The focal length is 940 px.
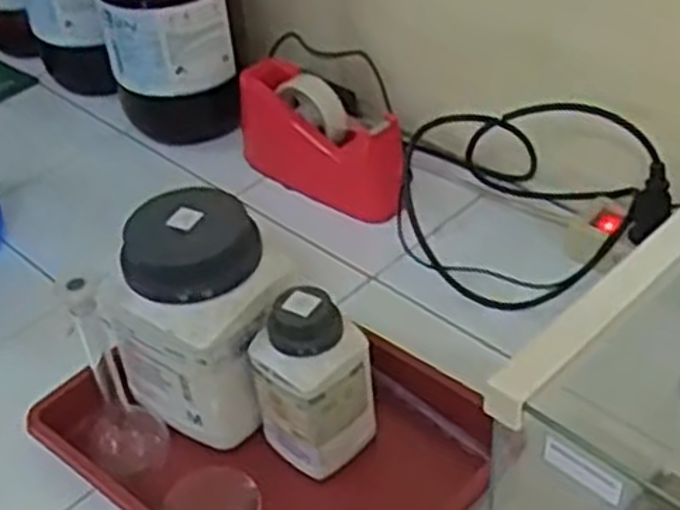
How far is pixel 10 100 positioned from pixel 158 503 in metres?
0.722

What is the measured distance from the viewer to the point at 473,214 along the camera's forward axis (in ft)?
3.139

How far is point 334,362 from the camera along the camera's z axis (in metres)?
0.650

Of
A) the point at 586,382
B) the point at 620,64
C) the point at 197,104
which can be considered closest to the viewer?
the point at 586,382

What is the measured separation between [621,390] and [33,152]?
0.822 meters

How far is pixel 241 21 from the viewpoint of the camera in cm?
111.6

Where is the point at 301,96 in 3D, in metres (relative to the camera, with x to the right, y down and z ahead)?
(-0.040, -0.166, 0.978)

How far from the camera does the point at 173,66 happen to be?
1.009 metres

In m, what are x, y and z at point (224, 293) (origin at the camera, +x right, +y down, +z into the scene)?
(-0.082, 0.028, 0.666)

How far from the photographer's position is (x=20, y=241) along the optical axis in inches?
38.14

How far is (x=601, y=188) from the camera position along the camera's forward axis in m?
0.926

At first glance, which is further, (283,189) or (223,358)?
(283,189)

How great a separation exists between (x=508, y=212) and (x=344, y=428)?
0.366 meters

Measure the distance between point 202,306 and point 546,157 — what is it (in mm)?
439

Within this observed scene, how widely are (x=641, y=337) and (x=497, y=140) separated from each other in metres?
0.396

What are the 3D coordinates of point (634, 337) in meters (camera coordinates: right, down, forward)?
(0.201, 0.056, 0.636)

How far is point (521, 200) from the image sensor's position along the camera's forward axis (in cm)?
96.6

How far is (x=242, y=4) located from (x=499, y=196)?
393mm

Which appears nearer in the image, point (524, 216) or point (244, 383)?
point (244, 383)

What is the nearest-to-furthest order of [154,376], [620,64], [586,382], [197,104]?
[586,382], [154,376], [620,64], [197,104]

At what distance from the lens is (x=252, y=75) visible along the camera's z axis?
1.011 m

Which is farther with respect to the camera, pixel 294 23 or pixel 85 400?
pixel 294 23

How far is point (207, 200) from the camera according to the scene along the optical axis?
0.691 m
